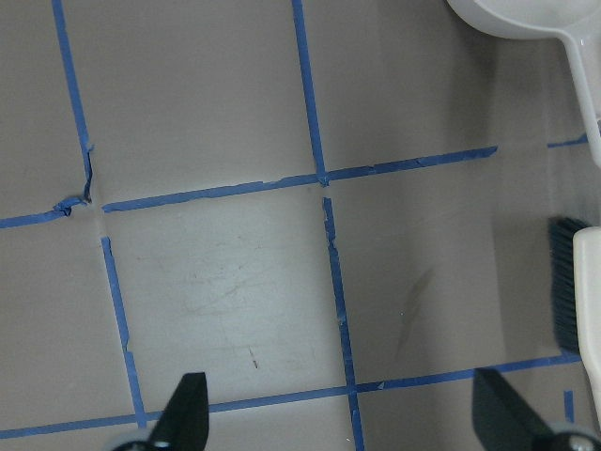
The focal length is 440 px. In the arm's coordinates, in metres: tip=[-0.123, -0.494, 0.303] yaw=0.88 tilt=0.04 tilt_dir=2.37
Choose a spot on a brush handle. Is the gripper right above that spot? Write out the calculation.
Brush handle: at (587, 240)
Going straight down, the gripper lands at: (316, 258)
Offset right in the image ≈ 0.255 m
Offset up in the image ≈ 0.020 m
Image right, in the arm's axes = (cos(yaw), sin(yaw)) = (cos(0.88), sin(0.88)) = (0.637, 0.771)
Image up, in the arm's axes = (-sin(yaw), cos(yaw)) = (-0.771, 0.637)
Move = offset right * image right + offset up * image up = 0.255 * (0.637, 0.771) + 0.020 * (-0.771, 0.637) = (0.147, 0.209) m
Goal = tip + move = (-0.123, -0.494) + (0.147, 0.209) = (0.024, -0.285) m
Length of the move = sqrt(0.147^2 + 0.209^2) = 0.256 m
Lined up (within 0.02 m)? 0.256 >= 0.02, so no
